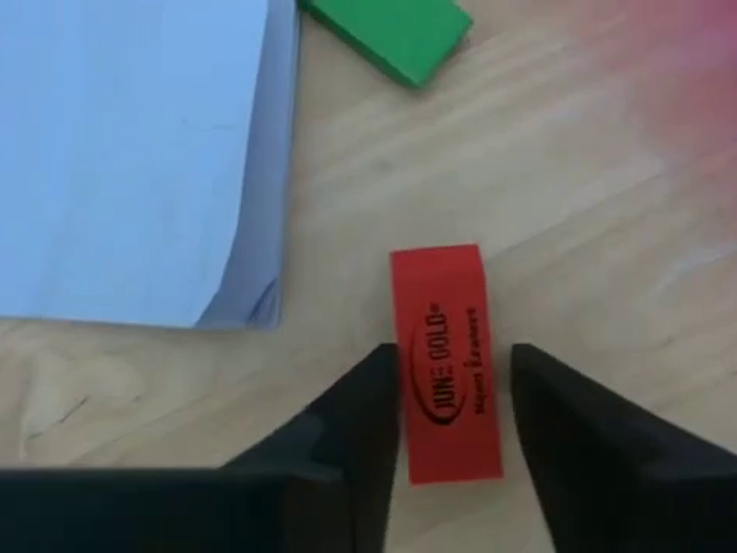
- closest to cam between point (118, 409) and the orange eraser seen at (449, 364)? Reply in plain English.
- Between point (118, 409) and the orange eraser seen at (449, 364), the one more in the foreground is the orange eraser seen at (449, 364).
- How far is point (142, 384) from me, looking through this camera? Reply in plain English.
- The z-distance from the camera to point (142, 384) is 4.7 in.
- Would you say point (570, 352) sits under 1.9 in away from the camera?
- no
